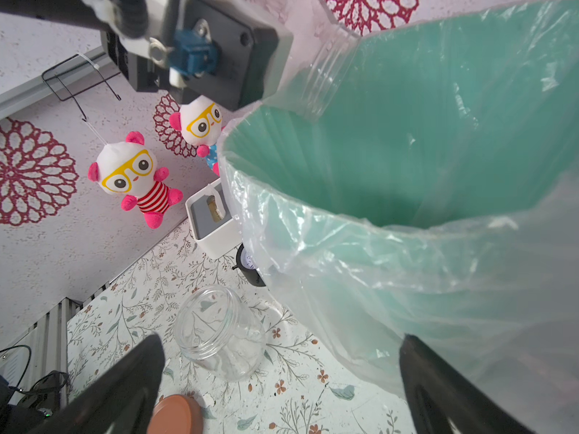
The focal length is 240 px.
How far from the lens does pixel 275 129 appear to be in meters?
0.23

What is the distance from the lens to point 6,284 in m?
0.53

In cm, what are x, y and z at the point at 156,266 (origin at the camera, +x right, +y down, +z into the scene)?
(-31.3, 10.7, 56.1)

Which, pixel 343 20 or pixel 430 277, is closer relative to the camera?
pixel 430 277

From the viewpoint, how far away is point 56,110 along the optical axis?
489 mm

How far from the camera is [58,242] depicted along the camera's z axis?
561 millimetres

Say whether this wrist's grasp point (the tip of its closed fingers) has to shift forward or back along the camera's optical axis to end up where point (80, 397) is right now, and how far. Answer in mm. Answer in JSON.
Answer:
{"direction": "back", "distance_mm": 32}

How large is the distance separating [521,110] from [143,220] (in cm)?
76.4

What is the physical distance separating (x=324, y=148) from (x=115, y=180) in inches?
18.53

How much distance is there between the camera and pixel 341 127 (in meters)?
0.27

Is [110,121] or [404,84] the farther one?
[110,121]

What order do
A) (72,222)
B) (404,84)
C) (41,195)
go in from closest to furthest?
(404,84)
(41,195)
(72,222)

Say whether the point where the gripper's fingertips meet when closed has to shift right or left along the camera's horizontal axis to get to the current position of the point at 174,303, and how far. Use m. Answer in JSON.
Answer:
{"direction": "left", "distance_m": 0.220}

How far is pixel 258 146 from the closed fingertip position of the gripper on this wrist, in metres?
0.16

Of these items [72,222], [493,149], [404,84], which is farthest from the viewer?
[72,222]

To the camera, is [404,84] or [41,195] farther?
[41,195]

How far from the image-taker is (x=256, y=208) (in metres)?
0.13

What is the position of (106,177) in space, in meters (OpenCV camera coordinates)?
(-0.387, -0.078, 0.498)

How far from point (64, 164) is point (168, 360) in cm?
46.8

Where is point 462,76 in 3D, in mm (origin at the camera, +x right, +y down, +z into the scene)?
(148, -112, 210)

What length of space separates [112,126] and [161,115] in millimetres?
114

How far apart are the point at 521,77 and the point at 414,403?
0.733 ft

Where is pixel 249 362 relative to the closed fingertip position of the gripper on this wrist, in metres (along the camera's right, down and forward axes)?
(-0.050, 0.128, 0.224)

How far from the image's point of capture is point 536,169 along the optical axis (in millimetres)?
202

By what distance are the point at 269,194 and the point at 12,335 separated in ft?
2.72

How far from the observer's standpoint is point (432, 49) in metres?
0.21

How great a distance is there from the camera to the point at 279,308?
38.5 cm
